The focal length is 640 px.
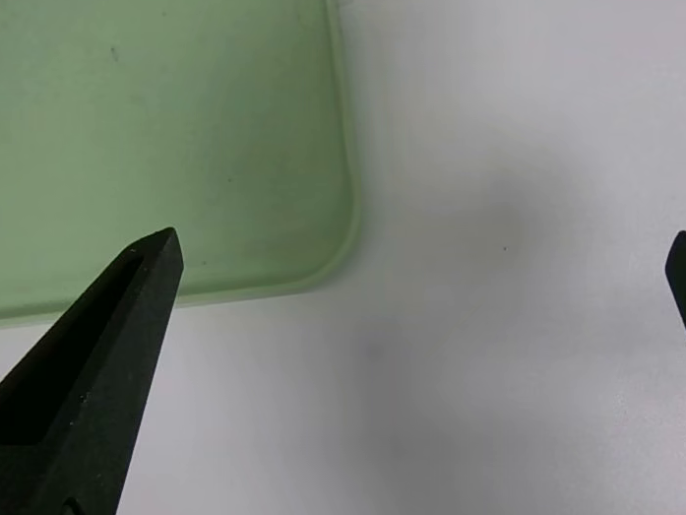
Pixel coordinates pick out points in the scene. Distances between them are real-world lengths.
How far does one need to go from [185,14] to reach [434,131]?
12.5cm

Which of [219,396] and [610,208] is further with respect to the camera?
[219,396]

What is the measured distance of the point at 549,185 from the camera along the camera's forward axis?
0.240 metres

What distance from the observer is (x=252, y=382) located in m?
0.279

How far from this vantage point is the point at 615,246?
23.2 centimetres

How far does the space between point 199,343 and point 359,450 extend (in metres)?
0.086

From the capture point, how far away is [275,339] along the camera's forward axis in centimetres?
27.6

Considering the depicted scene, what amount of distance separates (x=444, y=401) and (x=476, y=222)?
0.072m

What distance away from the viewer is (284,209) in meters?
0.274

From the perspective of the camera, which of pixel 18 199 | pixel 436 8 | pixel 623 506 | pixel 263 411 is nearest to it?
pixel 623 506

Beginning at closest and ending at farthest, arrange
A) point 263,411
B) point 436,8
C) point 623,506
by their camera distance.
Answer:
point 623,506, point 436,8, point 263,411

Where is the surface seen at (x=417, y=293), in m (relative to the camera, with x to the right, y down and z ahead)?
(0.030, 0.015, 0.256)

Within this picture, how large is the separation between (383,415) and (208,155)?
135 mm

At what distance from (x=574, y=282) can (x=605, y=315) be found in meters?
0.017

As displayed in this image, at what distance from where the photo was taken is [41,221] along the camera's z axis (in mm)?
314

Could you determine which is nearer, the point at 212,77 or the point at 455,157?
the point at 455,157

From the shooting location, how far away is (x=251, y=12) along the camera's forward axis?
0.917 ft

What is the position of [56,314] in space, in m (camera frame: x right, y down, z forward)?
(-0.136, 0.027, 0.308)

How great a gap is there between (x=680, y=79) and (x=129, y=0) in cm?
23.5

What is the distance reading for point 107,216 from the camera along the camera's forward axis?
0.302m

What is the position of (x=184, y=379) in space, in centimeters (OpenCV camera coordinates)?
(-7.1, 5.5, 29.0)

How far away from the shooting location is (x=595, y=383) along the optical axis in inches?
9.21

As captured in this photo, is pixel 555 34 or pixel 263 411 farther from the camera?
pixel 263 411
